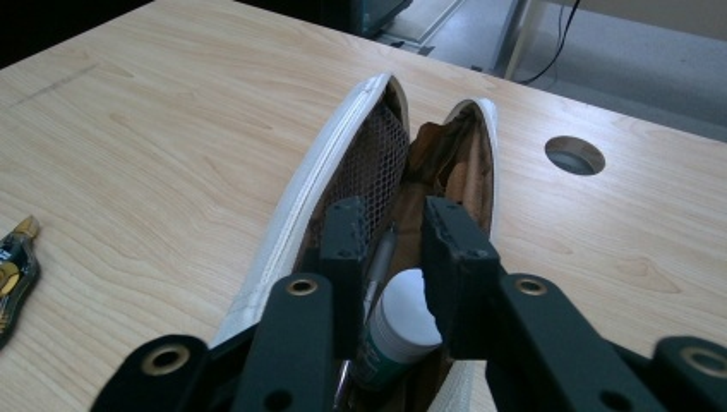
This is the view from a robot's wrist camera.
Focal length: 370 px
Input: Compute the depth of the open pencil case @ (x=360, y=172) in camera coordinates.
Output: around 0.197 m
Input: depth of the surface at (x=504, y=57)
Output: around 1.518 m
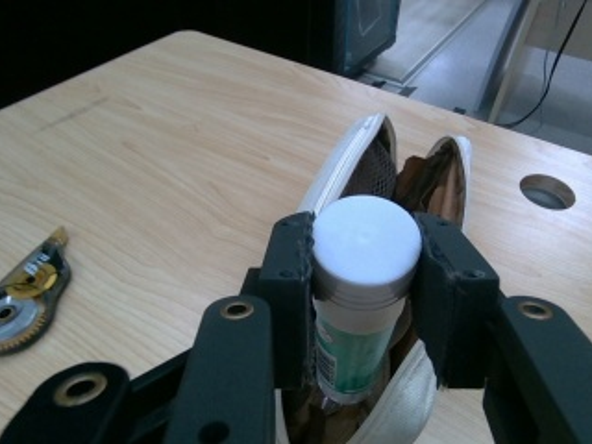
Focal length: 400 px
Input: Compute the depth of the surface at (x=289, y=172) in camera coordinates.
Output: around 0.385 m
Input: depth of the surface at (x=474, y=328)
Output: around 0.074 m
